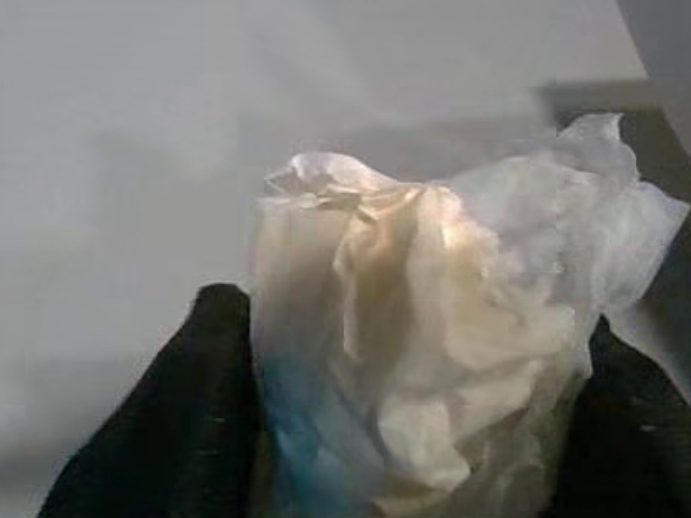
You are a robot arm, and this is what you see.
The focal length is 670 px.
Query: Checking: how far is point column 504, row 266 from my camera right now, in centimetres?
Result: roughly 7.1 cm
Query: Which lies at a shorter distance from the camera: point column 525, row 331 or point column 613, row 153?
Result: point column 525, row 331
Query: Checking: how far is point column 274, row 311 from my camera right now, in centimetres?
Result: roughly 7.6 cm
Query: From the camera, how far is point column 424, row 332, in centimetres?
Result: roughly 6.7 cm
